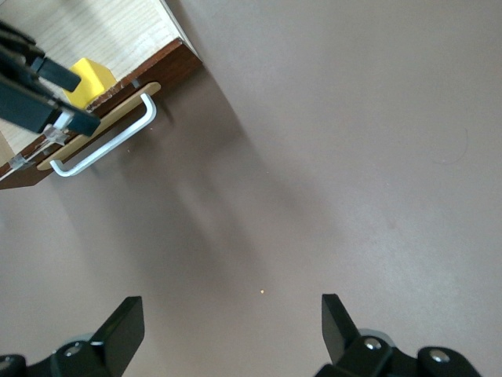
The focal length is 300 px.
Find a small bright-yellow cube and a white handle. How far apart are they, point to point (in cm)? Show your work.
Small bright-yellow cube: at (96, 76), depth ≈ 37.3 cm
White handle: at (149, 117), depth ≈ 38.2 cm
Gap across the image ≈ 8.0 cm
Depth gap = 38.2 - 37.3 = 0.9 cm
Distance = √(gap across the image² + depth gap²) = √(8.0² + 0.9²) = 8.1 cm
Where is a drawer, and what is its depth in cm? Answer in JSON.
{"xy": [135, 37], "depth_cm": 40.7}
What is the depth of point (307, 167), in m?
0.435
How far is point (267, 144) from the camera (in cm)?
45.1
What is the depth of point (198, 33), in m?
0.491
